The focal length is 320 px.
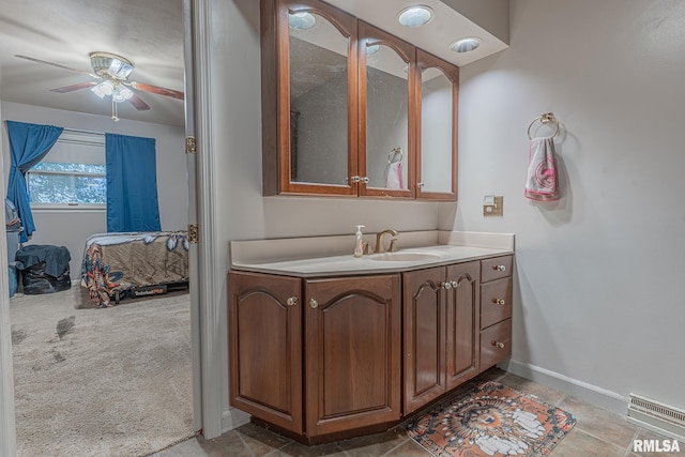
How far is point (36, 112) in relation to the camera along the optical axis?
4.55m

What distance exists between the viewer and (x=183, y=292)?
429cm

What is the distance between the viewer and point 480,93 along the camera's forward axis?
2273 millimetres

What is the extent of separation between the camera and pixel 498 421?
5.36 ft

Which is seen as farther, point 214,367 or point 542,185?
point 542,185

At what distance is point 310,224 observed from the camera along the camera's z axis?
191cm

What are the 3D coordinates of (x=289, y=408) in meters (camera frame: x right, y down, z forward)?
(-0.24, 0.80, 1.42)

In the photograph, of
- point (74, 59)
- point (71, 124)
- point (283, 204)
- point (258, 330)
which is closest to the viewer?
point (258, 330)

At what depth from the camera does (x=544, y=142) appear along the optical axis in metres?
1.91

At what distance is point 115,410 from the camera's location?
1.75 metres

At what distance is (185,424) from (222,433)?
226 mm

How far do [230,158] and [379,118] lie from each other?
91 centimetres

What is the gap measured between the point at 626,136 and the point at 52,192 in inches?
257

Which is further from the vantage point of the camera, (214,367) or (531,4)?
(531,4)

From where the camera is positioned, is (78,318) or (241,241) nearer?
(241,241)

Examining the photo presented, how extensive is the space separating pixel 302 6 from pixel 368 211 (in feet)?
3.96

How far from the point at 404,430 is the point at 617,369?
1215mm

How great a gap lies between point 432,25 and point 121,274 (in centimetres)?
402

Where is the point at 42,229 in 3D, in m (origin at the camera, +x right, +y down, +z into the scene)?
(-4.34, 0.02, 4.62)

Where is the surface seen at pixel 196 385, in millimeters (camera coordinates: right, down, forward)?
(-706, 760, 1545)

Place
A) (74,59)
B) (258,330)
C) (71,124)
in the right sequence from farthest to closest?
(71,124)
(74,59)
(258,330)

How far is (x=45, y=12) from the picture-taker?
2.36m

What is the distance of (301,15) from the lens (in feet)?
5.23
